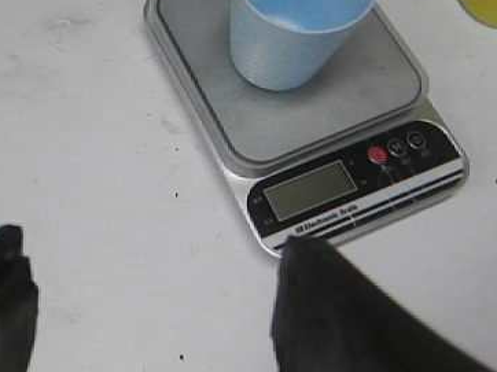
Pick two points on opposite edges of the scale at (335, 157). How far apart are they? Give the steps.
True size ≈ 14.5 cm
Edges: (207, 139), (401, 40)
Size in pixels = √((401 - 207)² + (139 - 40)²) = 218 px
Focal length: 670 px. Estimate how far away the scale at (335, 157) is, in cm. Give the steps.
Depth = focal length × true size / size in pixels = 670 × 14.5 / 218 = 44.6 cm
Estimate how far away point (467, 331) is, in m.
0.393
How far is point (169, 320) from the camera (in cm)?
38.6
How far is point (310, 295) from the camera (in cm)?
10.5
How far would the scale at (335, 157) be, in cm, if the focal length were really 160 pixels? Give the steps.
Depth = focal length × true size / size in pixels = 160 × 14.5 / 218 = 10.6 cm
